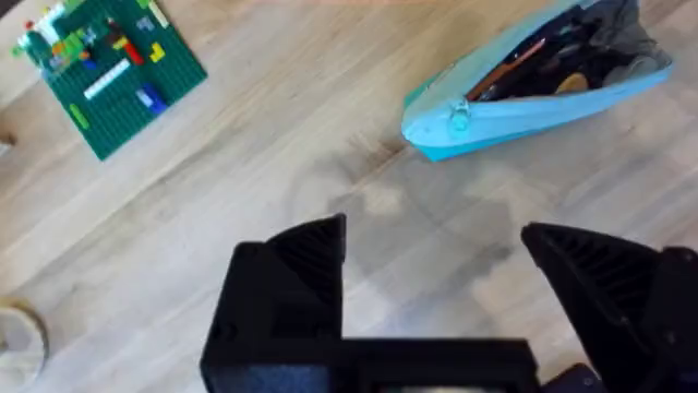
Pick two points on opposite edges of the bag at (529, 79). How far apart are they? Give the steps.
Physical span ≈ 23.5 cm
Edges: (408, 139), (640, 26)
Span in pixels = √((640 - 408)² + (139 - 26)²) = 258 px
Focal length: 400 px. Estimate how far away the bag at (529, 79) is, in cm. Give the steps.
Distance from the camera = focal length · physical span / span in pixels = 400 · 23.5 / 258 = 36.4 cm
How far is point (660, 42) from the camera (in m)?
0.41
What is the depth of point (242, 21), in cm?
44.8
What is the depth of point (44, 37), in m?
0.43
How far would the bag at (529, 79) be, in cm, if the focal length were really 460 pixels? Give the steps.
Distance from the camera = focal length · physical span / span in pixels = 460 · 23.5 / 258 = 41.9 cm
